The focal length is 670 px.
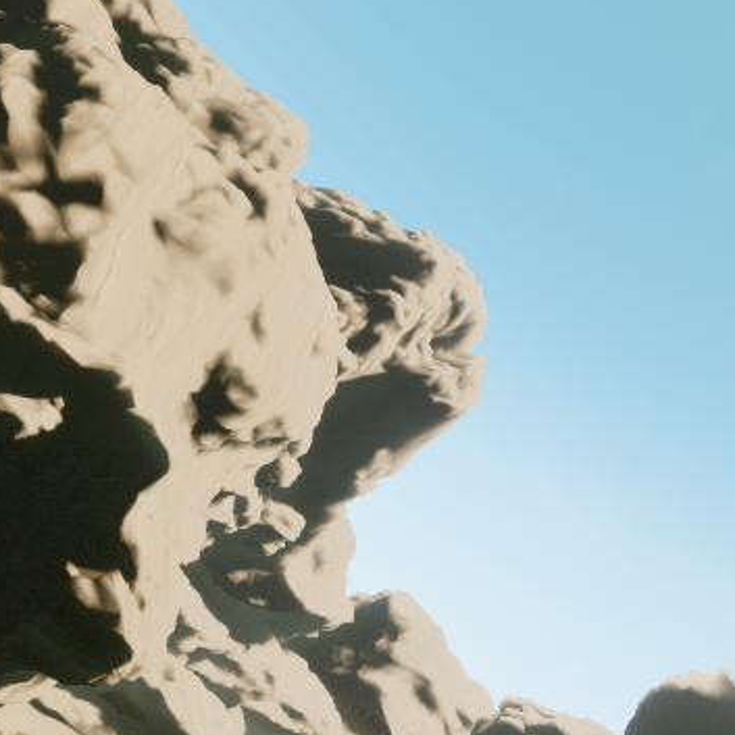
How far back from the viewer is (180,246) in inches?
1162

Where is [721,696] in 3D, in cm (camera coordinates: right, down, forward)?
(3609, 3284, 6753)

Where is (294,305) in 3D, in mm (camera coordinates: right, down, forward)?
(-3581, -3484, 35283)

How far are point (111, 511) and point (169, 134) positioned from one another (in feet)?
69.2

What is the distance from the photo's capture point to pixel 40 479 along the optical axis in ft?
65.3

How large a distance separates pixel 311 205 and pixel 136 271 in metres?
30.3

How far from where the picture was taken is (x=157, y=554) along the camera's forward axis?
2220 cm

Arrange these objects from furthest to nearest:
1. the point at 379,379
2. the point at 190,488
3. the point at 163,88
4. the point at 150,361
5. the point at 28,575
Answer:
1. the point at 379,379
2. the point at 163,88
3. the point at 190,488
4. the point at 150,361
5. the point at 28,575

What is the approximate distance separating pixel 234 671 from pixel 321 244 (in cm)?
3972

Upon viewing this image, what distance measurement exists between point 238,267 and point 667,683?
70.7m

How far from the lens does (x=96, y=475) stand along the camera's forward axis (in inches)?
817

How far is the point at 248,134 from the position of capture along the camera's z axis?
41569mm

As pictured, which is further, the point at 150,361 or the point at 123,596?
the point at 150,361

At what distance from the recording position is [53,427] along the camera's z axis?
65.3 ft

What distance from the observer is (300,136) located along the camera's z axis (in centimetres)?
4654

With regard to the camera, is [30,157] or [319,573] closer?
[30,157]

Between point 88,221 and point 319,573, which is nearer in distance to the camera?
point 88,221

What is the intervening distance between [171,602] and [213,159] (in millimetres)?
21895

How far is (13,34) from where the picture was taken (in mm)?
33378

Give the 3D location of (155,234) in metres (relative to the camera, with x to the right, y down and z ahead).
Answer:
(-8.78, -5.85, 29.13)

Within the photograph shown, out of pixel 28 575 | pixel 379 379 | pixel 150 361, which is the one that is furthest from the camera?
pixel 379 379

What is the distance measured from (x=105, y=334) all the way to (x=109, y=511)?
5.94m

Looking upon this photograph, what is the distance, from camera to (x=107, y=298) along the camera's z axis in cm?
2436
